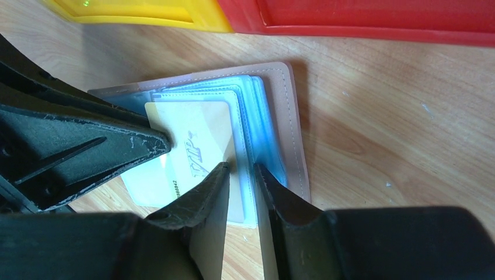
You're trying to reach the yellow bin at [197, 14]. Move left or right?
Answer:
Left.
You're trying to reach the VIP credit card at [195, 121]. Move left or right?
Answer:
Left.
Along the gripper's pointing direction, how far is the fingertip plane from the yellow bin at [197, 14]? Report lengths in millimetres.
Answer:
18 millimetres.
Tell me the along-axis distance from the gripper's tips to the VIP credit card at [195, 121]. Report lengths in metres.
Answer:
0.020 metres.
